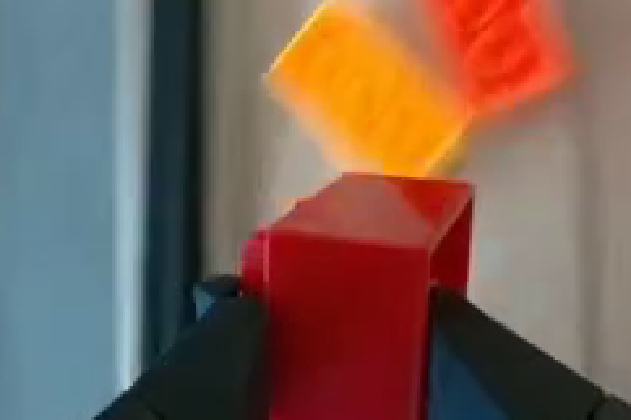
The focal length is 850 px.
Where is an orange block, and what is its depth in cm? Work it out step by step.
Location: (389, 118)
Edges: (297, 31), (434, 168)
Size in pixels = sqrt((434 - 297)**2 + (168 - 31)**2) = 194 px
Physical size ~ 6.5 cm
Depth = focal length * physical size / size in pixels = 850 * 6.5 / 194 = 28.5 cm
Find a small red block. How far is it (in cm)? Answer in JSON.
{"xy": [348, 262], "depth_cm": 9.4}
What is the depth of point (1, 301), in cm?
157.3
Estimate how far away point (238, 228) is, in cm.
31.6
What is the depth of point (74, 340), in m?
1.486
